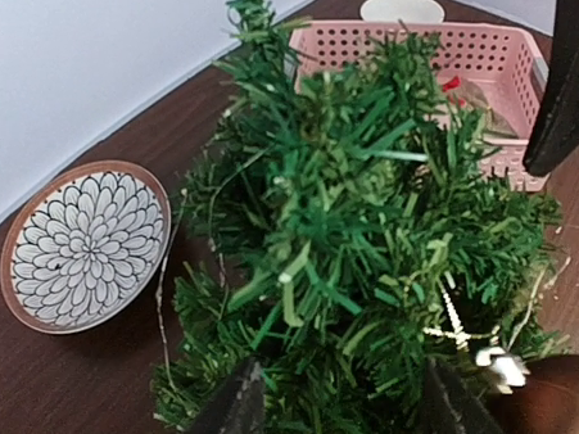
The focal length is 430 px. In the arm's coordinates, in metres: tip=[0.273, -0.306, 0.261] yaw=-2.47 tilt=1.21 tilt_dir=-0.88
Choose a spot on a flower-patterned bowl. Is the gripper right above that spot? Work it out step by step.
Flower-patterned bowl: pixel (86, 244)
Where the gripper would land: below the image
Error right in the image ≈ -0.285 m
Error up in the image ≈ 0.184 m
Image right, in the arm's axes = (cos(yaw), sin(yaw)) = (cos(-2.47), sin(-2.47)) = (-0.783, -0.622)
Image up, in the arm's axes = (-sin(yaw), cos(yaw)) = (0.622, -0.783)
Move = error right * image right + error up * image up = -0.285 * (-0.783, -0.622) + 0.184 * (0.622, -0.783) = (0.338, 0.033) m
New position = tip + move = (0.273, -0.306) + (0.338, 0.033) = (0.611, -0.273) m
Distance to move = sqrt(0.338^2 + 0.033^2) = 0.340 m
Lined up (within 0.02 m)? 0.340 >= 0.02, so no
